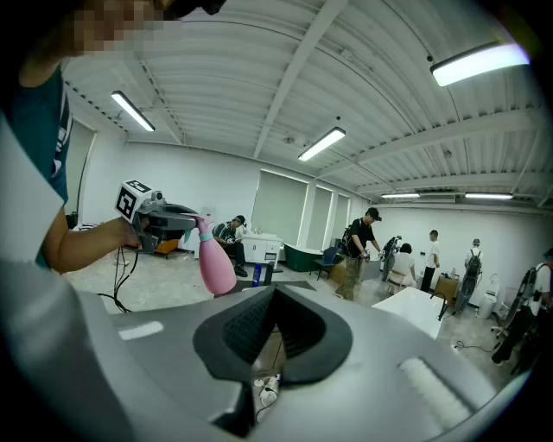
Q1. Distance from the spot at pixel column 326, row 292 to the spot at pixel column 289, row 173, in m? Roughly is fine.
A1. Around 3.4 meters, point to point.

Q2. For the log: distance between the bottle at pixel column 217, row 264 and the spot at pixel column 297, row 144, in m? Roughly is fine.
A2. The distance is about 3.0 meters.

